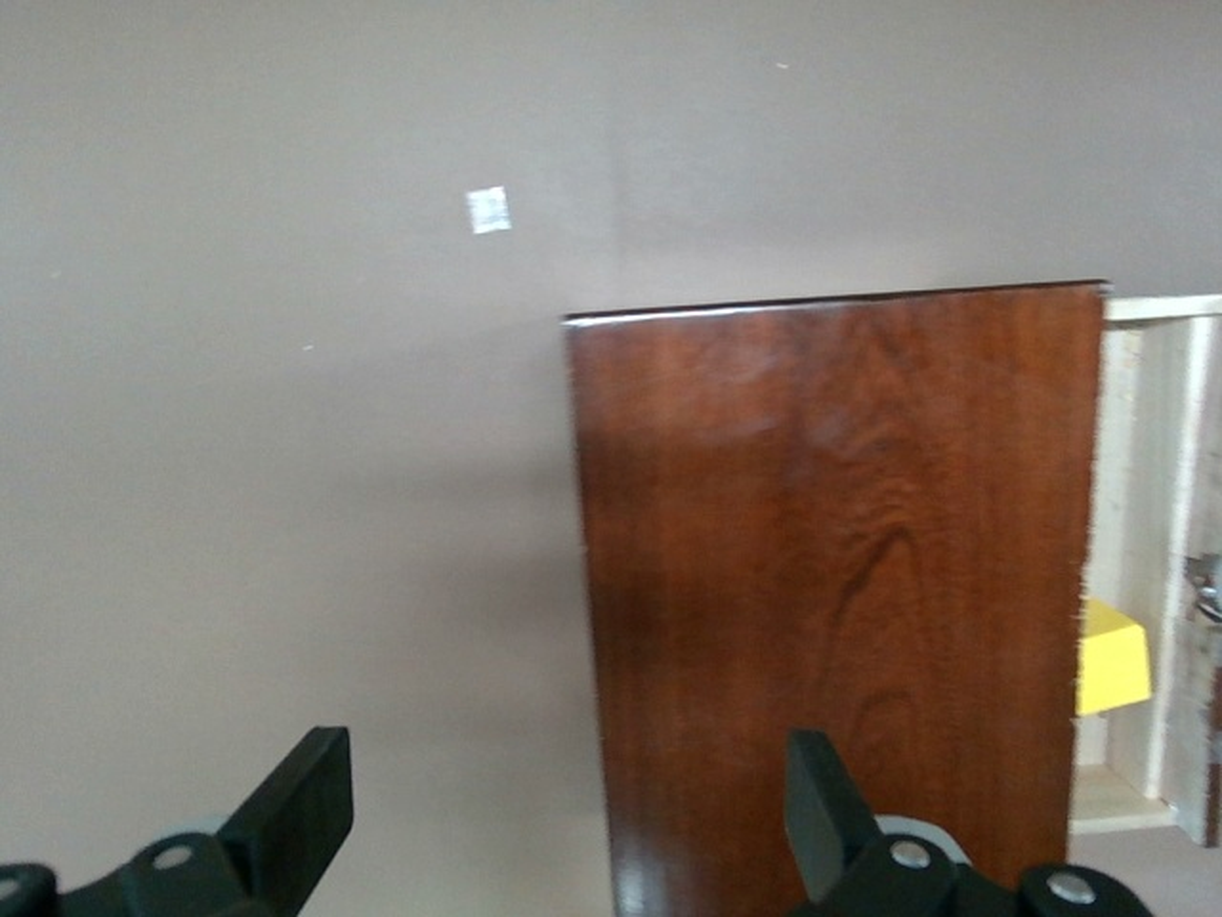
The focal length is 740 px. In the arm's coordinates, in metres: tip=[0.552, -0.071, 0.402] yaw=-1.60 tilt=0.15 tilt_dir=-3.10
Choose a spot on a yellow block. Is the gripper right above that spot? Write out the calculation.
Yellow block: pixel (1114, 654)
Going straight down, the gripper lands at: (590, 498)
Error right in the picture ≈ 0.305 m
Error up in the picture ≈ -0.117 m
Picture right, in the arm's axes = (cos(yaw), sin(yaw)) = (cos(-1.60), sin(-1.60)) = (-0.029, -1.000)
Picture up, in the arm's axes = (-sin(yaw), cos(yaw)) = (1.000, -0.029)
Move = error right * picture right + error up * picture up = 0.305 * (-0.029, -1.000) + (-0.117) * (1.000, -0.029) = (-0.126, -0.302) m
Target = tip + move = (0.552, -0.071) + (-0.126, -0.302) = (0.426, -0.373) m
Length of the move = sqrt((-0.126)^2 + (-0.302)^2) = 0.327 m
Lined up (within 0.02 m)? 0.327 >= 0.02, so no
